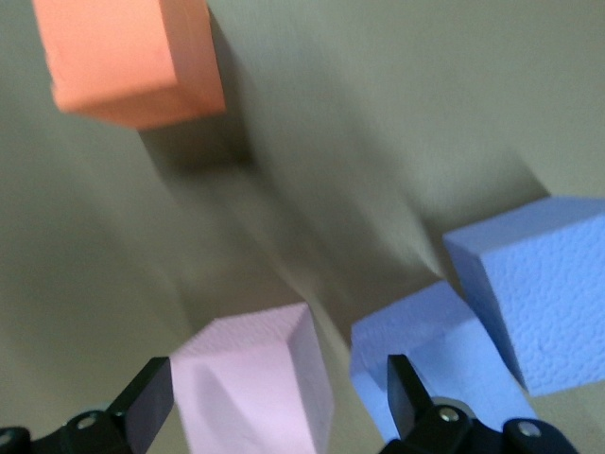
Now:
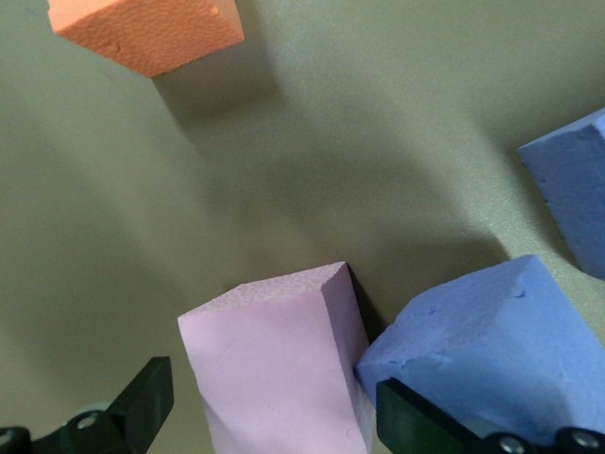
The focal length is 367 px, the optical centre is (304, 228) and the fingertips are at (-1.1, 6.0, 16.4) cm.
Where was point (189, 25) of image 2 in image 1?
[177, 103]
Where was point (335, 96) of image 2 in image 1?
[300, 170]
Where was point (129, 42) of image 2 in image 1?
[121, 109]
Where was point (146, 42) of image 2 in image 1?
[137, 110]
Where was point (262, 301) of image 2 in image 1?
[238, 350]
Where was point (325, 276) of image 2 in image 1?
[290, 323]
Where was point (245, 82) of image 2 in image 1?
[223, 148]
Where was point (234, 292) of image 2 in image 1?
[213, 333]
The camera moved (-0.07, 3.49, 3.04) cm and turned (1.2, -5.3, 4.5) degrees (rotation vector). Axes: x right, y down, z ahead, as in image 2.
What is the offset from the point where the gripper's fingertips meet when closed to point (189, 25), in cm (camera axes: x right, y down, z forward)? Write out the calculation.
Match in image 1: (177, 103)
Lens distortion: small
Corrected for the turn = (177, 103) rotated by (-1.2, 5.3, -4.5) degrees = (206, 124)
Disparity in y = 124 - 25 = 99 px
Pixels from centre = 124 - 228 = -104 px
Depth = (focal length · move down - pixels from centre · move ahead) / disparity = (367 · 3.49 - (-104) · 3.04) / 99 = (1280.83 - (-316.16)) / 99 = 1596.99 / 99 = 16.1 cm
Right of the camera = (x - centre x) · depth / focal length = (189 - 304) · 16.1 / 367 = -5.0 cm
Down from the camera = (y - centre y) · depth / focal length = (25 - 228) · 16.1 / 367 = -8.9 cm
From the fingertips = (right, down, depth) - fingertips = (-5.0, -8.9, 16.1) - (-1.1, 6.0, 16.4) = (-3.9, -14.9, -0.3) cm
Between the fingers? no
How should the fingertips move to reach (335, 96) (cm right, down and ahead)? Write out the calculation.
Match in image 1: (300, 170)
Lens distortion: small
Corrected for the turn = (300, 170) rotated by (-1.2, 5.3, -4.5) degrees = (330, 177)
Disparity in y = 177 - 96 = 81 px
Pixels from centre = 177 - 228 = -51 px
Depth = (focal length · move down - pixels from centre · move ahead) / disparity = (367 · 3.49 - (-51) · 3.04) / 81 = (1280.83 - (-155.04)) / 81 = 1435.87 / 81 = 17.7 cm
Right of the camera = (x - centre x) · depth / focal length = (335 - 304) · 17.7 / 367 = 1.5 cm
Down from the camera = (y - centre y) · depth / focal length = (96 - 228) · 17.7 / 367 = -6.4 cm
From the fingertips = (right, down, depth) - fingertips = (1.5, -6.4, 17.7) - (-1.1, 6.0, 16.4) = (2.6, -12.4, 1.3) cm
Between the fingers? no
